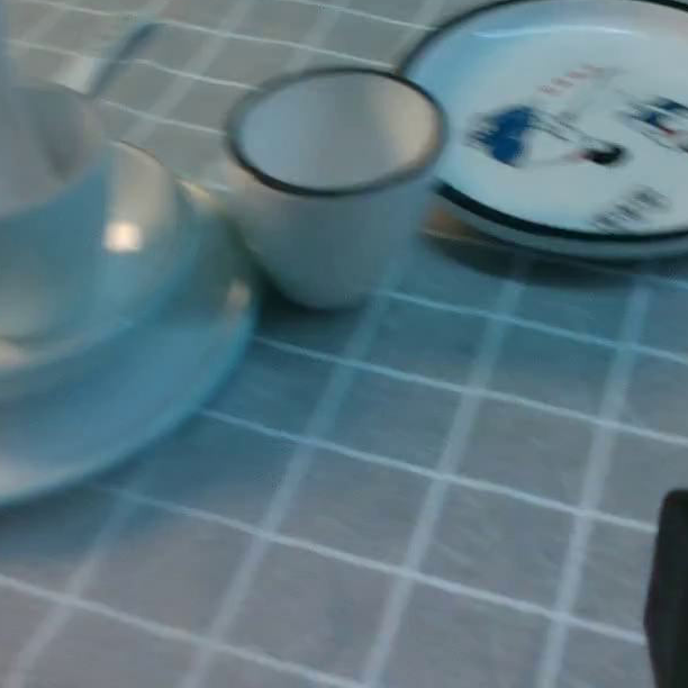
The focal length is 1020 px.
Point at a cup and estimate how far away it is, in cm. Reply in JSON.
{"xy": [337, 133], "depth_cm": 38.0}
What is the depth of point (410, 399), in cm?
36.8
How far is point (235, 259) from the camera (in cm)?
39.2
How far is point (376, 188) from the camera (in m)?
0.332
